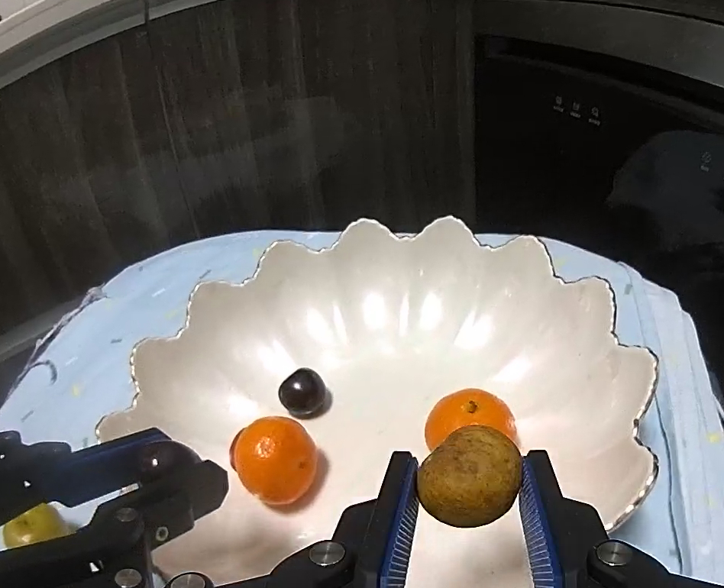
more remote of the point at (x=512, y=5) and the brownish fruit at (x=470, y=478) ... The point at (x=512, y=5).
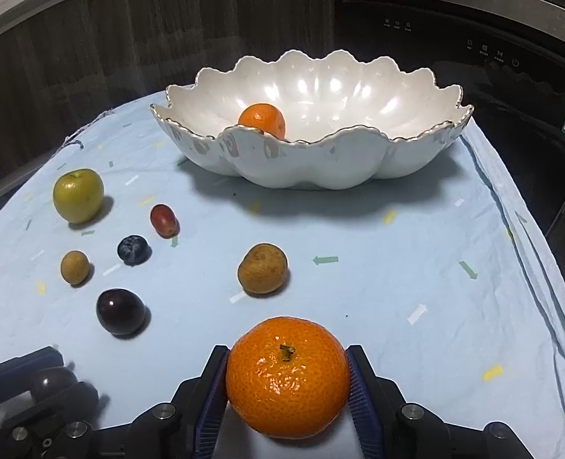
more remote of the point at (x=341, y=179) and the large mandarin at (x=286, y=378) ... The point at (x=341, y=179).
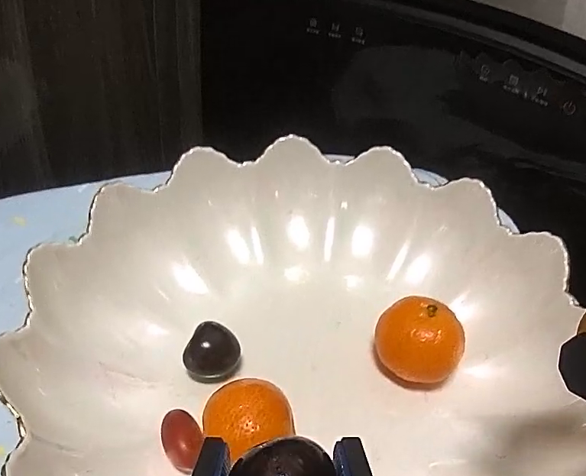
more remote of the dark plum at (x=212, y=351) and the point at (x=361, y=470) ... The dark plum at (x=212, y=351).
